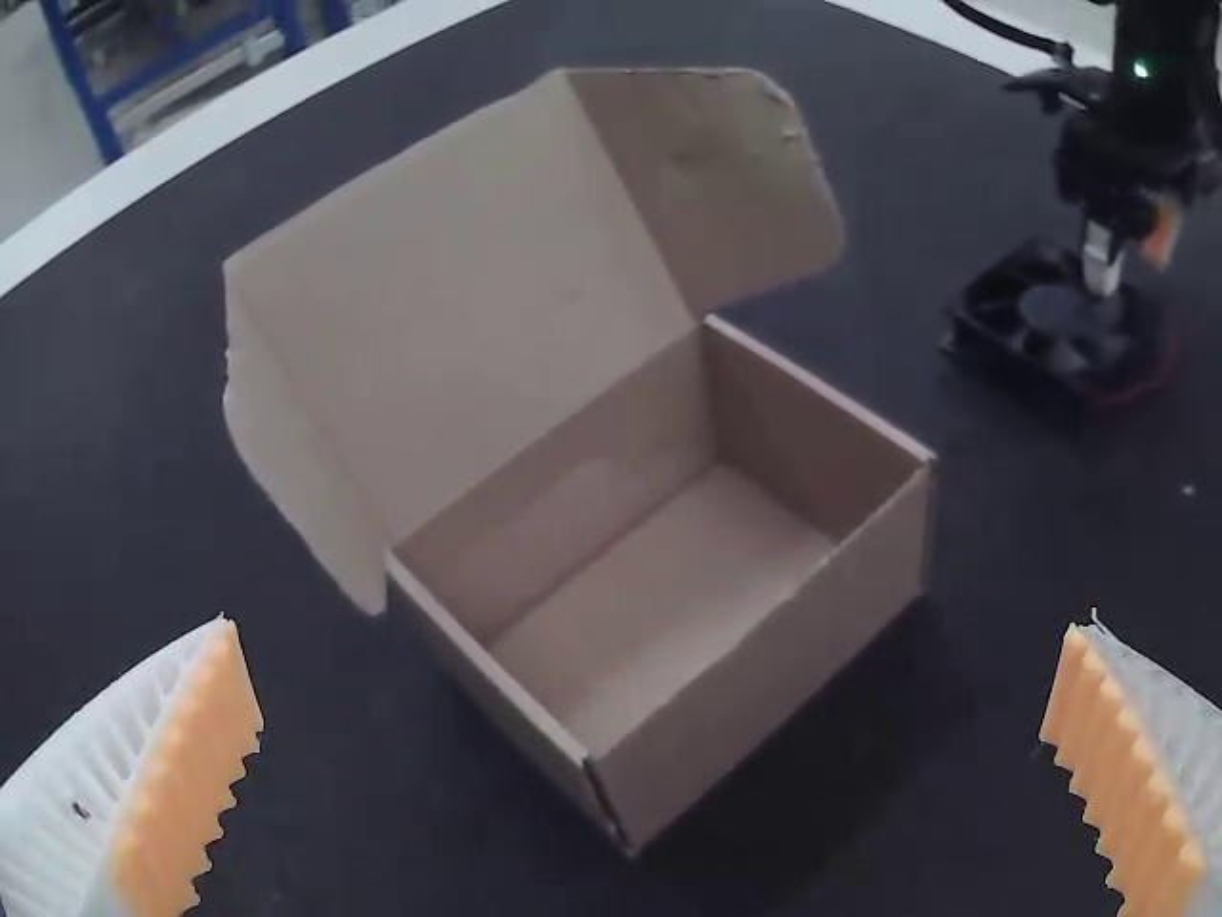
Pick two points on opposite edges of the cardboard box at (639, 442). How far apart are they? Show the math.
Actual size: about 26.6 cm
Edges: (414, 145), (822, 684)
Size in the image = sqrt((822 - 414)^2 + (684 - 145)^2) = 676 px
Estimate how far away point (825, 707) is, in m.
0.42
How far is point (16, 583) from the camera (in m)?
0.54
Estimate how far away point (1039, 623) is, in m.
0.43
